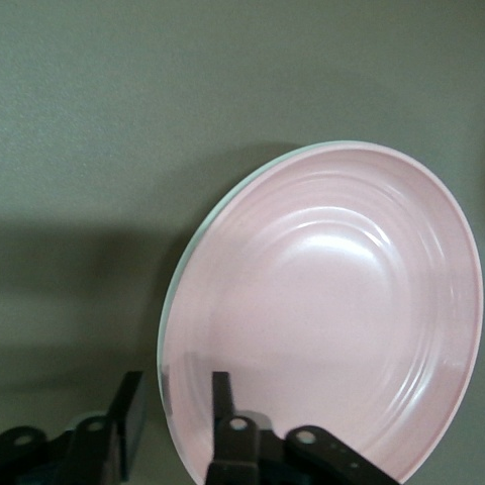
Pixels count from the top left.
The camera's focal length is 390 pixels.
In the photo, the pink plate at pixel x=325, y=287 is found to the right of the gripper.
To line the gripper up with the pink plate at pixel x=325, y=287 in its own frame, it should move 3.1 in to the right and 1.4 in up.
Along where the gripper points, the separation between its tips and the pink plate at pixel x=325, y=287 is 2.2 in.
